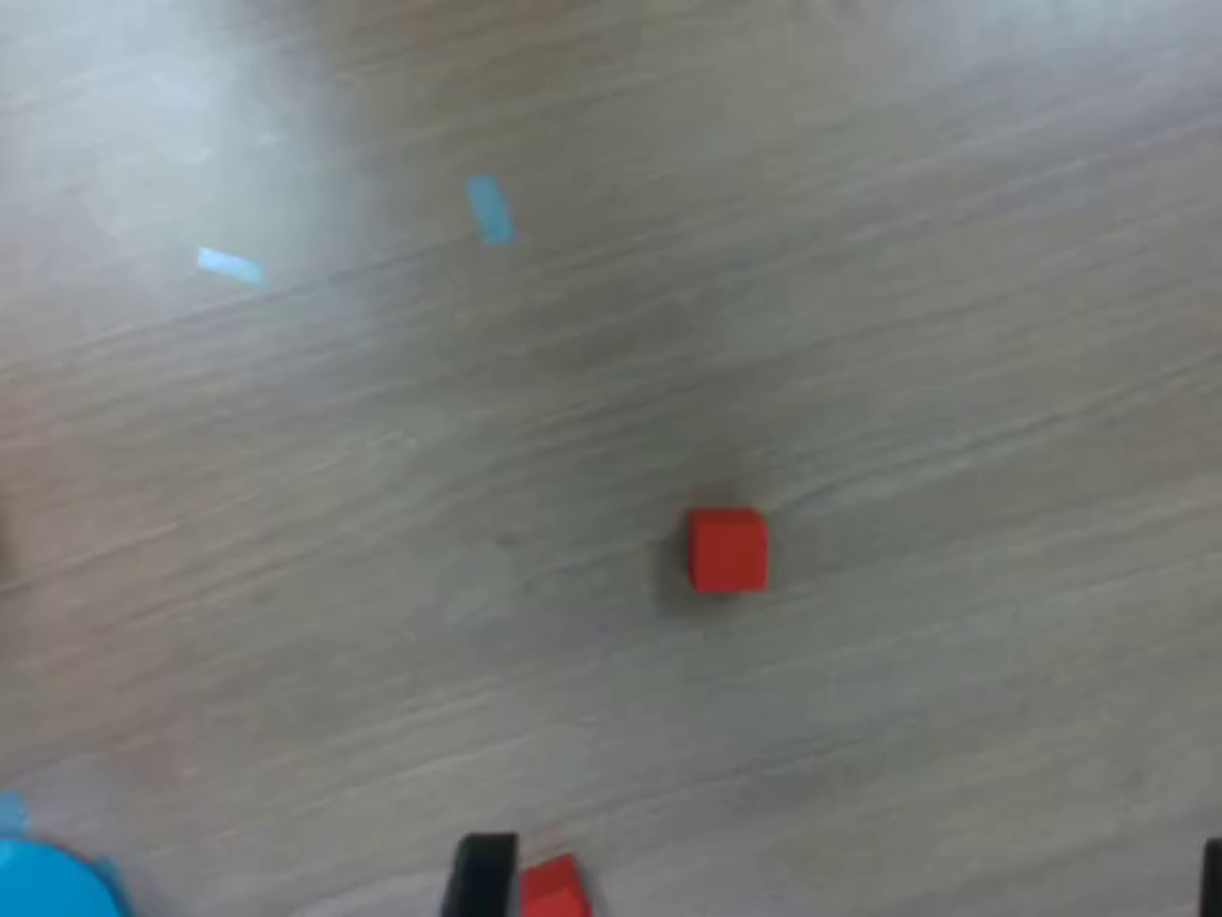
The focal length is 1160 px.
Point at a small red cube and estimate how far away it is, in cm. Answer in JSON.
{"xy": [728, 539], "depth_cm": 41.1}
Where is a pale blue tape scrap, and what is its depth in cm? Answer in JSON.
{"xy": [485, 199], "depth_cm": 41.4}
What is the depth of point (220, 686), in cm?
43.7
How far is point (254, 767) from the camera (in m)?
0.442
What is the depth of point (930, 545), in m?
0.442
